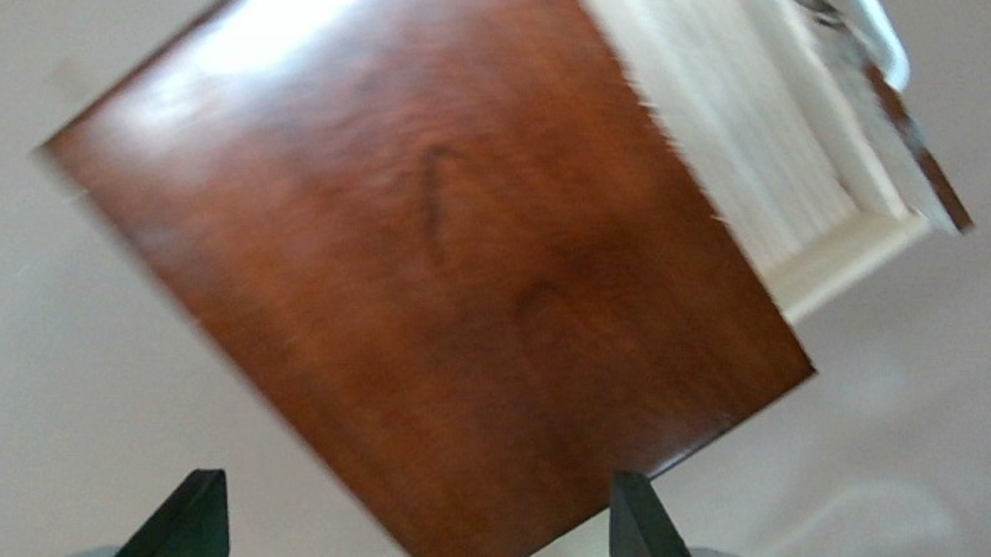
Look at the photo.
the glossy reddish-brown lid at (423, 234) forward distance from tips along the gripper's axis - 17 centimetres.
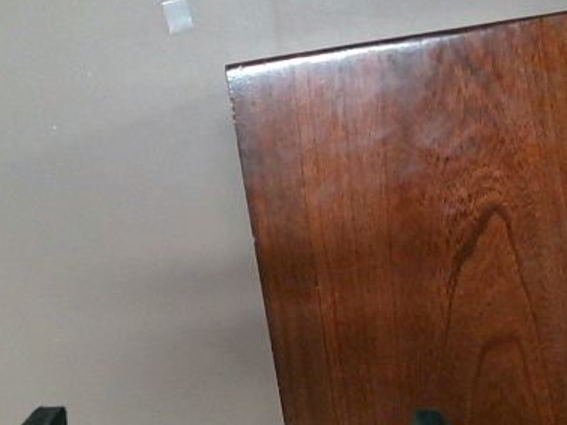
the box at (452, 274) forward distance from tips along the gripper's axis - 22 centimetres.
